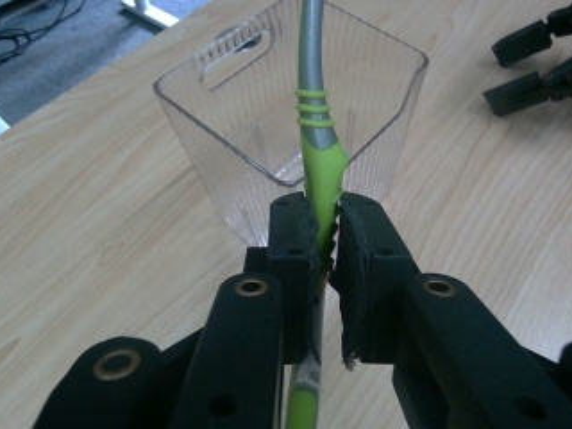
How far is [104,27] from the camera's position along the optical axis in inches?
61.65

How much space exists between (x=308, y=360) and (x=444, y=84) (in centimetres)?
32.3

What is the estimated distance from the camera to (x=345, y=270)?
93mm

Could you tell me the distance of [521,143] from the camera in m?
0.297

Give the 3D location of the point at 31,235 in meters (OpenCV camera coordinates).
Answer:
(-0.189, 0.015, 0.287)

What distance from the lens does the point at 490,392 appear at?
5.0cm

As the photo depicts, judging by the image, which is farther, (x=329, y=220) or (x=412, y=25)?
(x=412, y=25)

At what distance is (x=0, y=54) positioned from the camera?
59.77 inches

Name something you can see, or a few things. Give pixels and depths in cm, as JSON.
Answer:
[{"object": "green-and-grey toothbrush", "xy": [319, 168], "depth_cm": 10.1}]

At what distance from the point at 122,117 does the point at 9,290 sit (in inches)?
6.79

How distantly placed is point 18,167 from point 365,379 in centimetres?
32.3

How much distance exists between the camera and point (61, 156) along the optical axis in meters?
0.331

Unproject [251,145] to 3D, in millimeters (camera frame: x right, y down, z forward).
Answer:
(-23, -46, 261)

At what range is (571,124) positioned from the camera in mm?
304

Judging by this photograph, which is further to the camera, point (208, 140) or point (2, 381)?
point (2, 381)

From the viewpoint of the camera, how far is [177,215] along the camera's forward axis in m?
0.285

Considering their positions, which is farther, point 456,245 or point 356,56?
point 456,245
